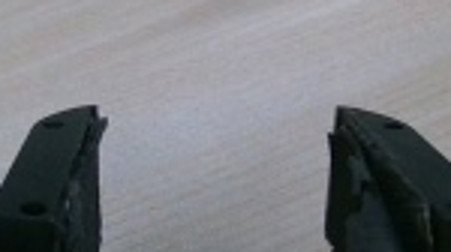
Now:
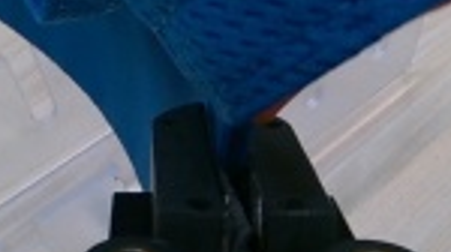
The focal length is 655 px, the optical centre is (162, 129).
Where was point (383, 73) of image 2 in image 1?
out of view
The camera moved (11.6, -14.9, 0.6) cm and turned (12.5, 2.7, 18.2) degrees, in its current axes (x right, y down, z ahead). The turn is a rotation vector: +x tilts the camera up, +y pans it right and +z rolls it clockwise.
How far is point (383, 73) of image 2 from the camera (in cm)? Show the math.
Same point in image 1: out of view, so can't triangulate
Estimated depth ≈ 27.9 cm
